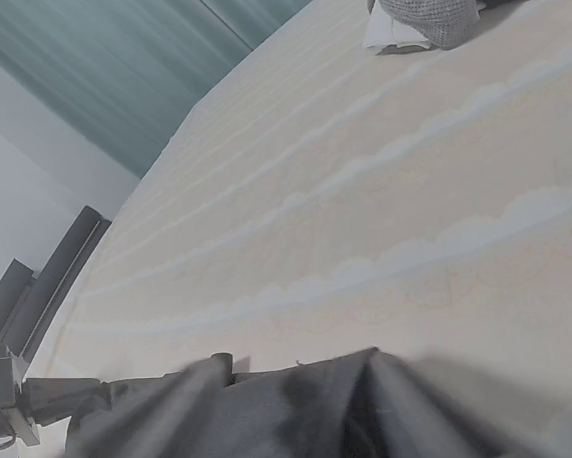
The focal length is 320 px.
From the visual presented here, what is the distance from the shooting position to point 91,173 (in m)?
2.250

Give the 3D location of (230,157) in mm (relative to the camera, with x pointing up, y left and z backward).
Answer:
(96, 75, -423)

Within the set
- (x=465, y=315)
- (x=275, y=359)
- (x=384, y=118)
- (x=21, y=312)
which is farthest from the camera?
(x=21, y=312)

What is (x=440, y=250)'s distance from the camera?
124 mm

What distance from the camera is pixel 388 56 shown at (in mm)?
256

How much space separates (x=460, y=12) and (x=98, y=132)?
8.500ft

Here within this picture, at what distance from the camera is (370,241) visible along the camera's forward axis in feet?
0.514

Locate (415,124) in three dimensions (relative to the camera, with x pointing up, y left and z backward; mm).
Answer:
(62, -79, -178)

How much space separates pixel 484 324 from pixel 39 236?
2713mm

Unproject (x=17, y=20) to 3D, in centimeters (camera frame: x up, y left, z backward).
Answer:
(134.1, 181.1, -144.8)

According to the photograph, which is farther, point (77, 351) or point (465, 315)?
point (77, 351)

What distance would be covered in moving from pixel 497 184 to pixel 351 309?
0.273 ft

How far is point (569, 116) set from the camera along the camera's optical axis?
0.336 ft

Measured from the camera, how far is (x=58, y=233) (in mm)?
2123

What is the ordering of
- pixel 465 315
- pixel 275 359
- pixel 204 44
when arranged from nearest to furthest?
pixel 465 315
pixel 275 359
pixel 204 44

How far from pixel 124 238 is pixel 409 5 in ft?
2.271

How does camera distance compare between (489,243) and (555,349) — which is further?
(489,243)

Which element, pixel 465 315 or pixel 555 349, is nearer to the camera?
pixel 555 349

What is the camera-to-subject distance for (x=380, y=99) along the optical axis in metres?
0.224

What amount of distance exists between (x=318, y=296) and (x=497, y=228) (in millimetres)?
89

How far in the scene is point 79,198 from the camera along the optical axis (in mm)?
2164

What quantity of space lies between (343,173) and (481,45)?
12.8 cm

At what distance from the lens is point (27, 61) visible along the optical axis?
1.719 meters
